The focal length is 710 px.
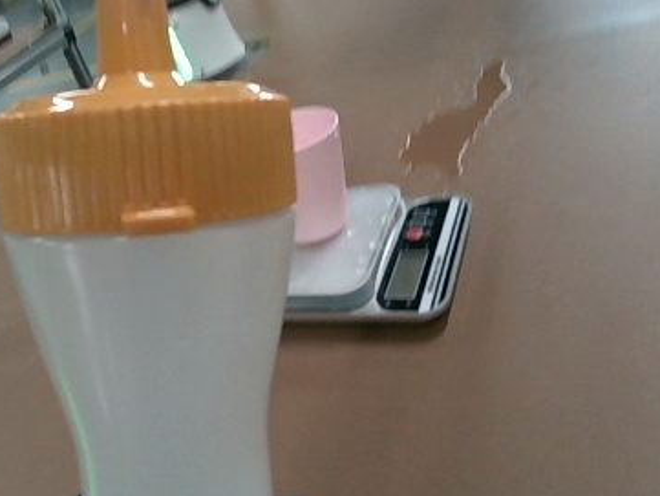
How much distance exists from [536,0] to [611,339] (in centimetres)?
64.6

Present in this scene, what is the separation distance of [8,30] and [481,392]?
197.0cm

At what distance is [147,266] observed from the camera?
9.5 centimetres

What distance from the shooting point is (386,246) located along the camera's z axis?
54.4 centimetres

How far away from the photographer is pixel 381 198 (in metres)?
0.58

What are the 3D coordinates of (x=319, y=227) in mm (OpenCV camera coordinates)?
(-10, -15, 537)

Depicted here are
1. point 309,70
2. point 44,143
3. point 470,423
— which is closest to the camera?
point 44,143

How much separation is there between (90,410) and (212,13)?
103.1 centimetres

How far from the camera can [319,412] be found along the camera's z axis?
451 millimetres

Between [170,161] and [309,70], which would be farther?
[309,70]

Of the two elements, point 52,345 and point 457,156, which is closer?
point 52,345

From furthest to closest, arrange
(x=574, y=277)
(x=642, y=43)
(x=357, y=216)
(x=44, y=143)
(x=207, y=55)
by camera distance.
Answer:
(x=207, y=55) > (x=642, y=43) > (x=357, y=216) > (x=574, y=277) > (x=44, y=143)

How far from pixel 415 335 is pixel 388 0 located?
0.80 m

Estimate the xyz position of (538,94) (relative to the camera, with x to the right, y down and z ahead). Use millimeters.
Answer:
(205, -153, 744)

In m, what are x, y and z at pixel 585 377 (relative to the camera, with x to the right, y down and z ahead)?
(0.147, 0.076, 0.426)

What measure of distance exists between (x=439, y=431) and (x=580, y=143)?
33.7 cm

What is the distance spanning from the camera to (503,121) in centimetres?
71.6

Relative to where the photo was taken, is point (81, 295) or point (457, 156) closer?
point (81, 295)

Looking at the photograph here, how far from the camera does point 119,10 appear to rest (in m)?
0.11

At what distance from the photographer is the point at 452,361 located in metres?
0.46

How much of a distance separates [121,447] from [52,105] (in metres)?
0.05

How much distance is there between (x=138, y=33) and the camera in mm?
107

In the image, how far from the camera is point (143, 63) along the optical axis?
10.6 centimetres
